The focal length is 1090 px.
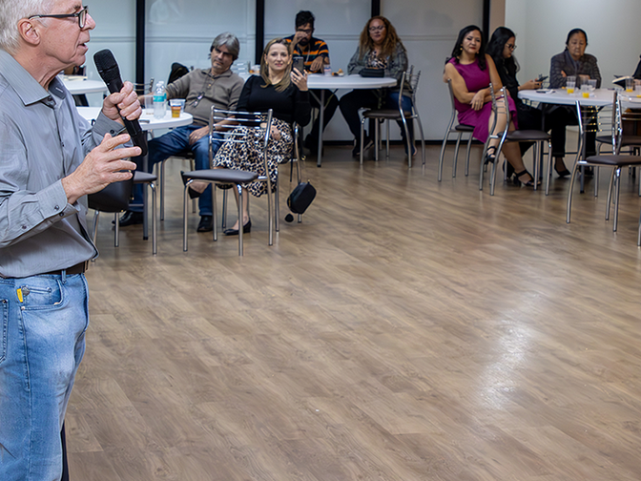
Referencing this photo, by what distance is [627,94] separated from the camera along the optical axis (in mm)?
9680

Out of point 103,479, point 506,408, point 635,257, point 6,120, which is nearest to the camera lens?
point 6,120

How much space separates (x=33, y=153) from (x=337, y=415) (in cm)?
216

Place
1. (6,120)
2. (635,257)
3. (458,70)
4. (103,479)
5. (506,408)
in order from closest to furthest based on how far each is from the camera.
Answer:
(6,120) < (103,479) < (506,408) < (635,257) < (458,70)

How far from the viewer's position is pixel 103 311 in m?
5.71

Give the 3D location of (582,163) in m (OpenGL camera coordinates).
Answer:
(2.08, 0.61, -8.78)

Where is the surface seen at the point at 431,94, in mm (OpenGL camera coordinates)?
(1349, 1781, -13365)

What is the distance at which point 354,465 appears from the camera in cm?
378

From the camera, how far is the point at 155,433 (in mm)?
4022

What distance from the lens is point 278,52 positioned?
781cm

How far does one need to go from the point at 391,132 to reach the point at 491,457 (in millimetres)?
9627

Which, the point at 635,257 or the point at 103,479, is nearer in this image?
the point at 103,479

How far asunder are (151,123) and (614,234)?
3455 millimetres

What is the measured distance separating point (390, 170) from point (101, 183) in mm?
9064

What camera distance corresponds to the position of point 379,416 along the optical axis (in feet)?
14.0

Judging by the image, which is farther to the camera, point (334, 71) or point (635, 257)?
point (334, 71)

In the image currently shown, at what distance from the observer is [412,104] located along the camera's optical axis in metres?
11.8

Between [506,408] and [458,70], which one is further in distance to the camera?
[458,70]

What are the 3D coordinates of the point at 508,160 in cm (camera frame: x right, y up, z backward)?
(177, 75, -1035)

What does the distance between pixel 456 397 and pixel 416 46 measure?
30.3 feet

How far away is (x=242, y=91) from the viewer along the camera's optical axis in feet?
25.9

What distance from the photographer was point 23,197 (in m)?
2.31

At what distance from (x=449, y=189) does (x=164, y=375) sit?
5754mm
